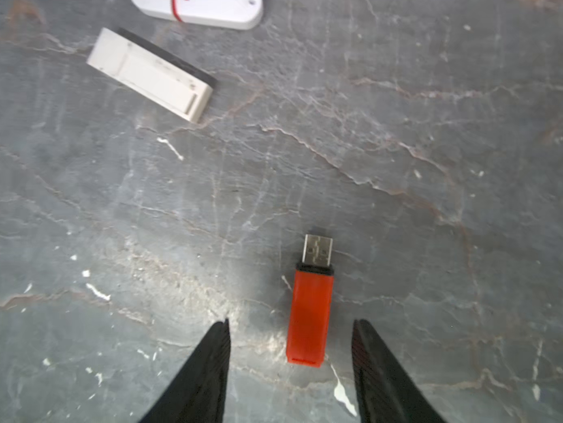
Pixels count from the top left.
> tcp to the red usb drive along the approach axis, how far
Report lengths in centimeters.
1.8 centimetres
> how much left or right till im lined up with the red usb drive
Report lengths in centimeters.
Right: 0.7 centimetres
